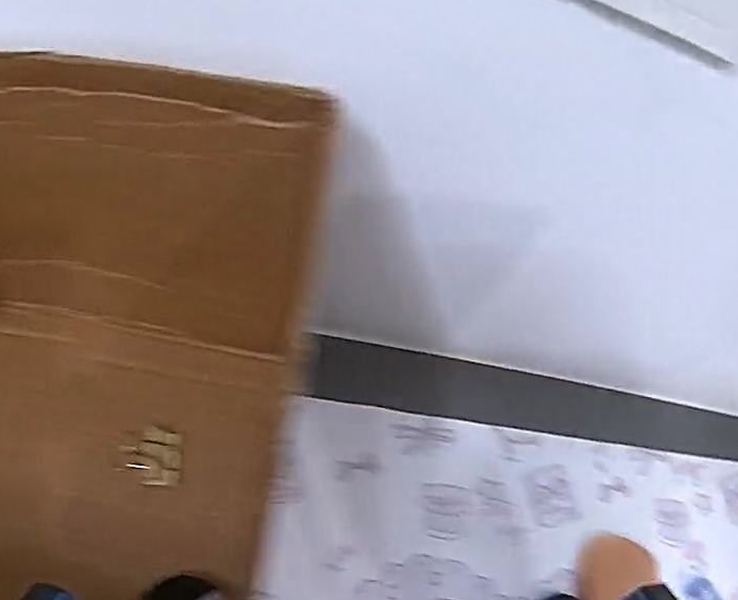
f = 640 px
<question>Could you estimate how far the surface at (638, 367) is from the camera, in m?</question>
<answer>0.446</answer>
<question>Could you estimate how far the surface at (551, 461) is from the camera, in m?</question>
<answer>0.418</answer>
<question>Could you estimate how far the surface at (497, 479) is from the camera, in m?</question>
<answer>0.400</answer>
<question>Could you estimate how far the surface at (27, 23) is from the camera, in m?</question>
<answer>0.248</answer>
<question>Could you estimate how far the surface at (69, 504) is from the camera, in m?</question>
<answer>0.319</answer>
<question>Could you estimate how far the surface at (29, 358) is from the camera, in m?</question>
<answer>0.366</answer>
